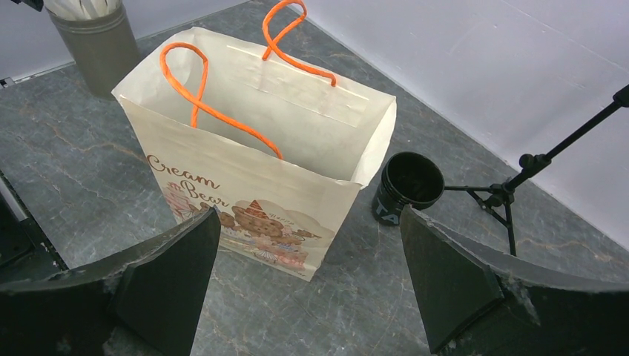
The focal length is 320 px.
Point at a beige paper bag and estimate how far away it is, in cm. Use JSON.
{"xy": [282, 200], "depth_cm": 28.9}
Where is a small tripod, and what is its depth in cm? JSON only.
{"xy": [533, 163], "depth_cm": 46.5}
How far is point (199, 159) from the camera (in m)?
0.28
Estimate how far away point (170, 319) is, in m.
0.10
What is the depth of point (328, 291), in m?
0.46
